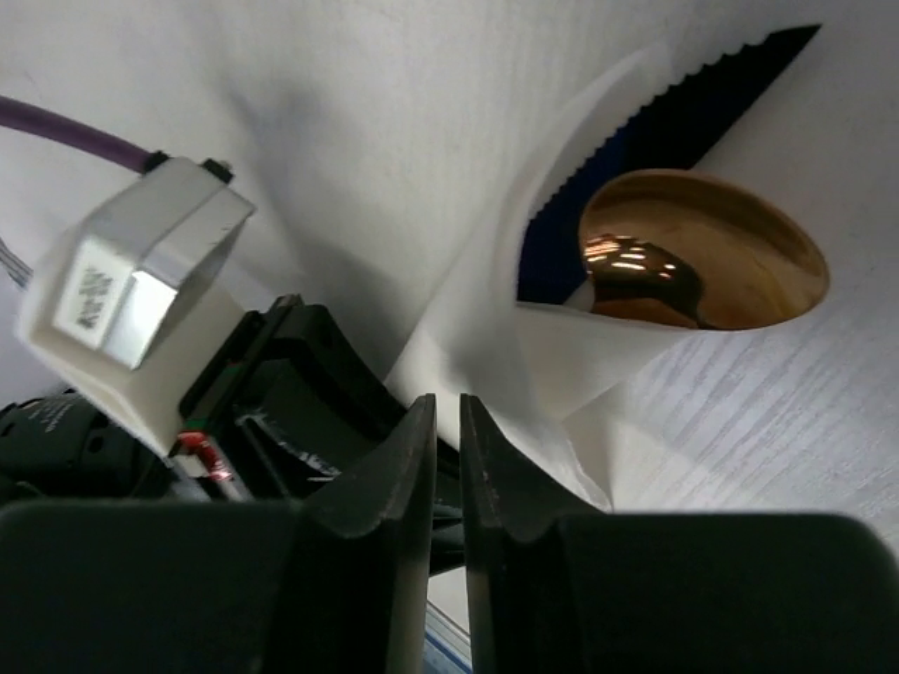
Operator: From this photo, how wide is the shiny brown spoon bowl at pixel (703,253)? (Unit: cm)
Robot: 2.8
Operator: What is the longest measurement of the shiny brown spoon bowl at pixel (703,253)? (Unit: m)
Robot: 0.042
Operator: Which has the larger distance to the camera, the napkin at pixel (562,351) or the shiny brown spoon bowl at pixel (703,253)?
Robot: napkin
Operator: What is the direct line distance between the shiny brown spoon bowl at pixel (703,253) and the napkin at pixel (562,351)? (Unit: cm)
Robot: 4.5
